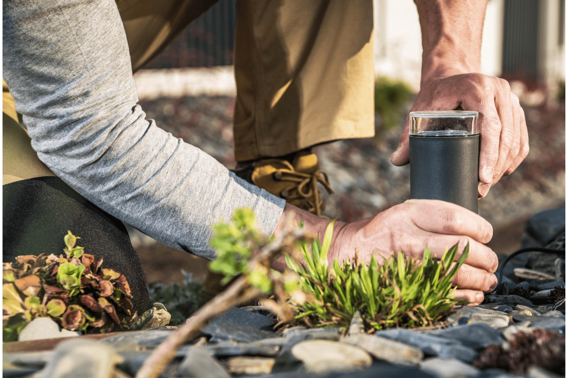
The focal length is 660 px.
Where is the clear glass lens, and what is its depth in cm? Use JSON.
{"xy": [443, 123], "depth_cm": 69.3}
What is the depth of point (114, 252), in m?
0.754
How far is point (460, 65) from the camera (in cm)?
84.8
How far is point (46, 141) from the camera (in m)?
0.710
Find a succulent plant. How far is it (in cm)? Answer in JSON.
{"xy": [64, 292], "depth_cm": 63.4}
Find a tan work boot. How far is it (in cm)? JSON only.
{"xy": [292, 180], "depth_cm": 105.5}
